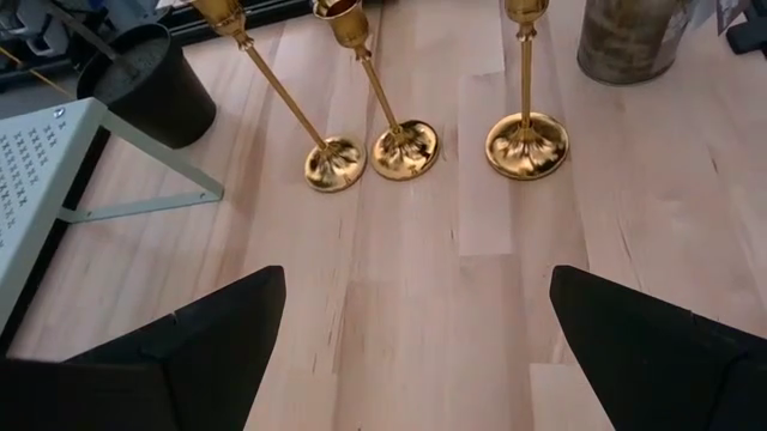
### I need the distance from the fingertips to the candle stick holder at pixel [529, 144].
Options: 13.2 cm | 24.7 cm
24.7 cm

